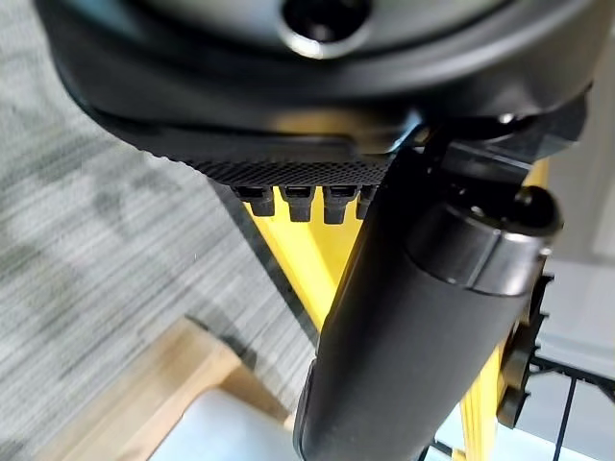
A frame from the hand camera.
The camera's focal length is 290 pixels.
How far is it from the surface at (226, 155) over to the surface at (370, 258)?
Around 1.8 inches.
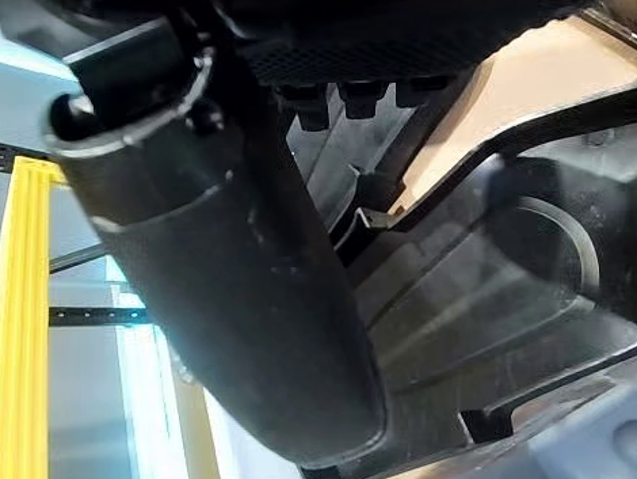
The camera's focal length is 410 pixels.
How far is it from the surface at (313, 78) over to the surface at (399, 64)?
Around 0.5 inches.
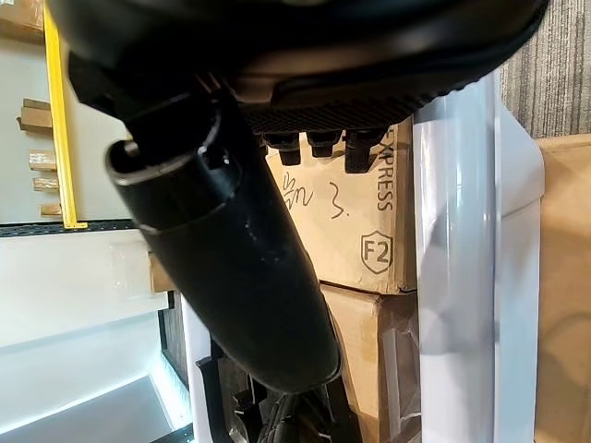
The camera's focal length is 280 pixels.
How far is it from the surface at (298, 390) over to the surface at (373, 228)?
Around 4.9 inches.
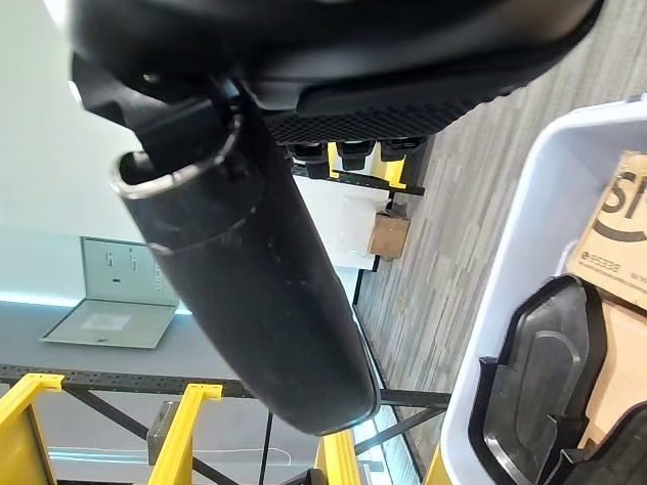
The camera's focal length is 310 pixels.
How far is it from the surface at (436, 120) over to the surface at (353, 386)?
Around 2.7 inches.
